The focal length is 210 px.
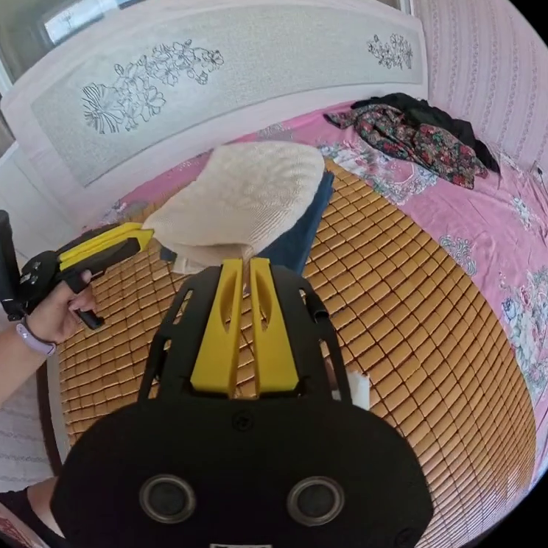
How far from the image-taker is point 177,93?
0.394m

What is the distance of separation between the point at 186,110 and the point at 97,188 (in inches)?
14.59

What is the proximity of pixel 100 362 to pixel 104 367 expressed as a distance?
16 millimetres

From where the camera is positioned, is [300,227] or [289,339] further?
[300,227]

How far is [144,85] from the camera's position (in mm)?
332

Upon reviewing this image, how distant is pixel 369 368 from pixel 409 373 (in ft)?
0.200

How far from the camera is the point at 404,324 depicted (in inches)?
10.47

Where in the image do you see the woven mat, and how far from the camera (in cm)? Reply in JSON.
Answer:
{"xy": [405, 339], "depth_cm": 25.5}

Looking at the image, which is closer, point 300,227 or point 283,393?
point 283,393

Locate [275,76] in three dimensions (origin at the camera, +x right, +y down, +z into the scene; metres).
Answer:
(0.030, -0.622, 0.478)

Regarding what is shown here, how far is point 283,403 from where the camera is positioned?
52mm

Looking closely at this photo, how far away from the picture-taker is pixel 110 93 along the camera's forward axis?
0.296 metres

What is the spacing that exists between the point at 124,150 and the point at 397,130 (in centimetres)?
84.2

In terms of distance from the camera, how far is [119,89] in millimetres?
303

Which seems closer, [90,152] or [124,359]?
[124,359]

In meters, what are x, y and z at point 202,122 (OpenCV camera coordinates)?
(-0.201, -0.452, 0.492)

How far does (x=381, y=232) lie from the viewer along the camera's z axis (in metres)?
0.349

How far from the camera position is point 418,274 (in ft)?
0.989

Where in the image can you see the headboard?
(222,68)
